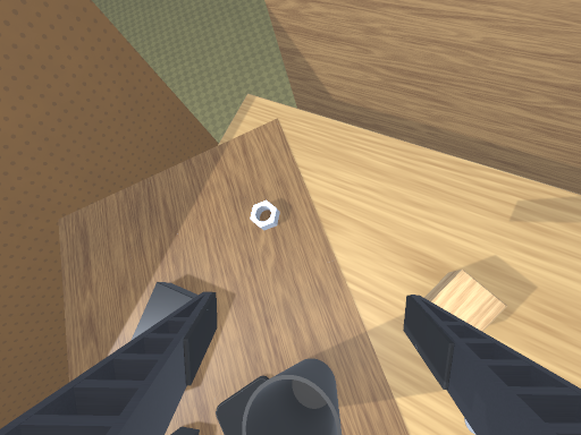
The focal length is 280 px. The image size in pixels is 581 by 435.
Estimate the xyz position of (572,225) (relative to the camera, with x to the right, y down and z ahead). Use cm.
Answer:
(29.7, 0.9, 29.1)

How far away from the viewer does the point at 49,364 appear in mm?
601

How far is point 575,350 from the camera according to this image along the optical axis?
0.264 m

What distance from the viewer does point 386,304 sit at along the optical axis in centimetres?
31.0

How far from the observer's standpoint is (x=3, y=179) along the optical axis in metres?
0.410

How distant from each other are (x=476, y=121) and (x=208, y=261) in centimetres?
44.9

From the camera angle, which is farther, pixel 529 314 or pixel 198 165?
pixel 198 165

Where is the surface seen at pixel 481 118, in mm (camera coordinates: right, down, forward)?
(286, -149, 415)

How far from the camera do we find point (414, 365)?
11.37 inches

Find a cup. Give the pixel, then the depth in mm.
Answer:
(295, 402), 292 mm

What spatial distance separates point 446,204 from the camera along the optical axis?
1.065 ft

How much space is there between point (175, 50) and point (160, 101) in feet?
4.857

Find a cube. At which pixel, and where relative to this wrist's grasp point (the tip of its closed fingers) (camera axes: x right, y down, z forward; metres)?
[466, 299], offset (0.153, 0.032, 0.126)

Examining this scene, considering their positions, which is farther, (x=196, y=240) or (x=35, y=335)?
(x=35, y=335)

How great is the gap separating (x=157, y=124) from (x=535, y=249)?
67.2 centimetres

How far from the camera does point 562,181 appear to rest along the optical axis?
45.7 cm

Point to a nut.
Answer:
[260,210]

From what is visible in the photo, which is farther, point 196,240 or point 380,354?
point 196,240

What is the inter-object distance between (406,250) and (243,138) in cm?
27.2

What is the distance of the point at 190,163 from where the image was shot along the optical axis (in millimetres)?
419
